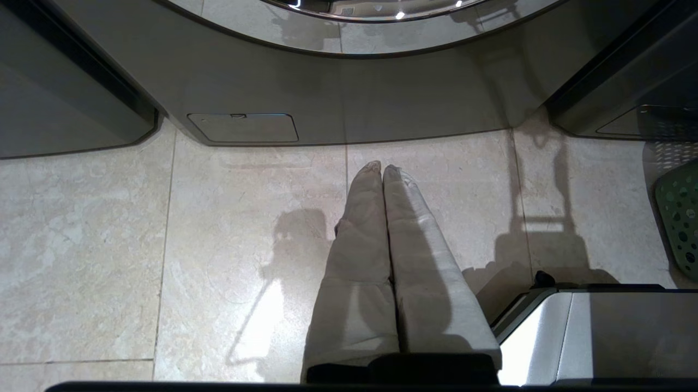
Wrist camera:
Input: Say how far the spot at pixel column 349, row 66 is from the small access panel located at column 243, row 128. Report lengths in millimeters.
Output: 244
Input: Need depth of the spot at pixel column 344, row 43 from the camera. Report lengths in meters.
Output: 0.387
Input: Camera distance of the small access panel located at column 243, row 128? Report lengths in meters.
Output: 0.596
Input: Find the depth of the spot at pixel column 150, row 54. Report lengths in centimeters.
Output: 40.4
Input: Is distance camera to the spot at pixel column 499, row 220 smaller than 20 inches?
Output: No.
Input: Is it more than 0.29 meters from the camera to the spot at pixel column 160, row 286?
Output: Yes.
